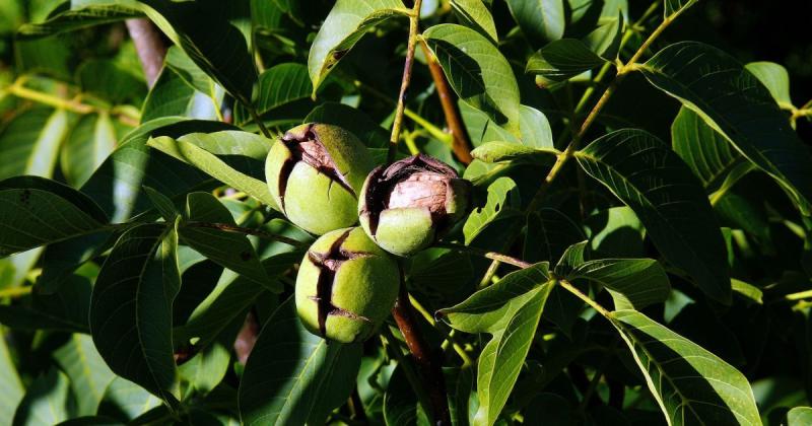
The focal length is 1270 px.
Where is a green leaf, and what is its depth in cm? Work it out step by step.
Pixel: (139, 307)
Edges: (139, 226), (143, 386)
Apparent span = sqrt((143 - 139)^2 + (386 - 226)^2) = 160 px
Actual span: about 7.0 cm
Distance from the camera = focal length * actual span / apparent span = 1270 * 7.0 / 160 = 55.6 cm
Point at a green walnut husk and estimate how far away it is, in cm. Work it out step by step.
Pixel: (346, 286)
Edges: (333, 340), (360, 228)
Apparent span = sqrt((360 - 333)^2 + (340 - 228)^2) = 115 px
Actual span: about 4.8 cm
Distance from the camera = focal length * actual span / apparent span = 1270 * 4.8 / 115 = 53.0 cm
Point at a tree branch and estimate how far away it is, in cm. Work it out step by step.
Pixel: (449, 109)
Edges: (422, 40), (468, 163)
Apparent span = sqrt((468 - 422)^2 + (163 - 40)^2) = 131 px
Actual span: about 7.6 cm
Distance from the camera = focal length * actual span / apparent span = 1270 * 7.6 / 131 = 73.7 cm
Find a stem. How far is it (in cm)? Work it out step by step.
Pixel: (69, 103)
Edges: (6, 88), (139, 121)
Apparent span = sqrt((139 - 6)^2 + (121 - 88)^2) = 137 px
Actual span: about 8.9 cm
Distance from the camera = focal length * actual span / apparent span = 1270 * 8.9 / 137 = 82.5 cm
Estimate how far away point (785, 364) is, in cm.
86.8
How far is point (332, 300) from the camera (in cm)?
52.6
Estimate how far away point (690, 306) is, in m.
0.684
